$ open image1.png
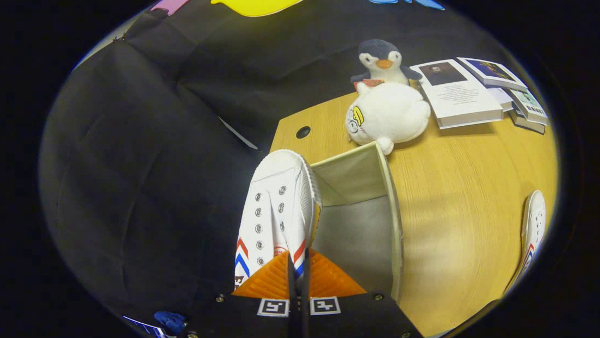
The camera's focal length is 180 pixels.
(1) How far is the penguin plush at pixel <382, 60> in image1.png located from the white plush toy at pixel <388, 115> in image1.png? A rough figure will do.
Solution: approx. 0.16m
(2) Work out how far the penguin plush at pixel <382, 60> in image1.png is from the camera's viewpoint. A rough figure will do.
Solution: approx. 0.30m
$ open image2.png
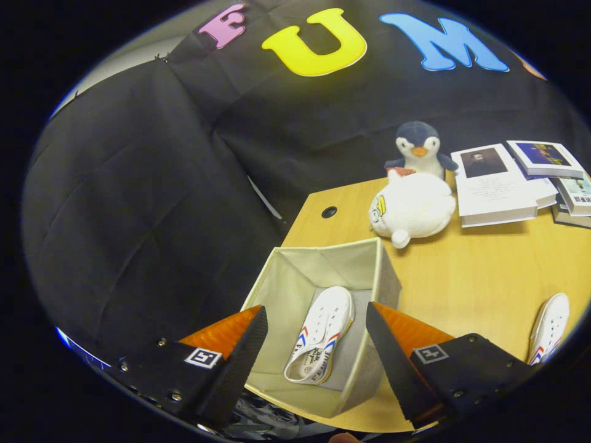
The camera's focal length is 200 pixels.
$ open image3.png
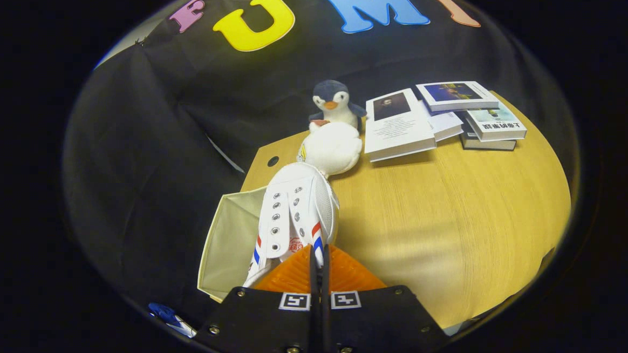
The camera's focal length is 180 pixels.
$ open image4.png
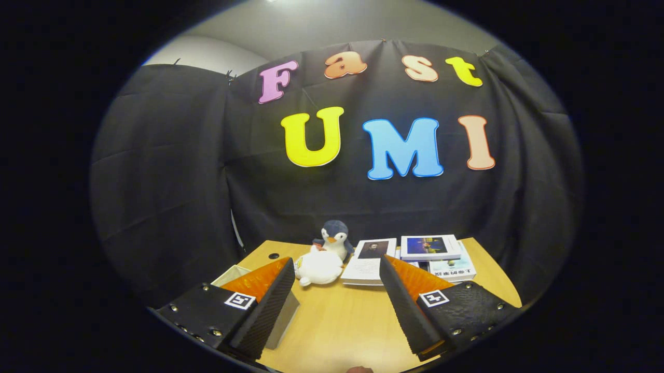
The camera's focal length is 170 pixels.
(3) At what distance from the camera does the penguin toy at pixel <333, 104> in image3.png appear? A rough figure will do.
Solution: approx. 0.45m
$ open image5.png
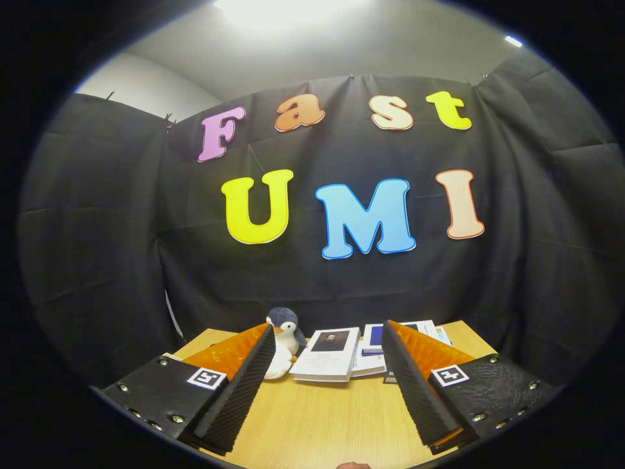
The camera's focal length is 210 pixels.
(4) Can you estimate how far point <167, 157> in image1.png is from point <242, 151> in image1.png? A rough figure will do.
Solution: approx. 0.42m
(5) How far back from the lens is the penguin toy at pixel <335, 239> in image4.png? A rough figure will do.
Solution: approx. 0.62m
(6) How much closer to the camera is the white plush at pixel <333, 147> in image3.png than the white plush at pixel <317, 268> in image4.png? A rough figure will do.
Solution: 0.10m
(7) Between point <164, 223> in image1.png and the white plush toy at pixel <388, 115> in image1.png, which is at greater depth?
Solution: point <164, 223> in image1.png
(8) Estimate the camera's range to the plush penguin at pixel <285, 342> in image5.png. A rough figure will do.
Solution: approx. 0.60m
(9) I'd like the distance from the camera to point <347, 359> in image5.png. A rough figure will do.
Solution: approx. 0.48m
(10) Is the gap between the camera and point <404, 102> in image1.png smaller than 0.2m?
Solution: no
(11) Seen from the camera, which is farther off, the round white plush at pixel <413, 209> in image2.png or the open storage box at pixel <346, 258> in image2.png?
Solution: the round white plush
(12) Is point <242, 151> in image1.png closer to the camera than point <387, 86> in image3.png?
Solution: no
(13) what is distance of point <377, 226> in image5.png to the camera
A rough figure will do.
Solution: approx. 0.76m
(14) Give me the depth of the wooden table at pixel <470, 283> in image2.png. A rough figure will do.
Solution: approx. 0.24m
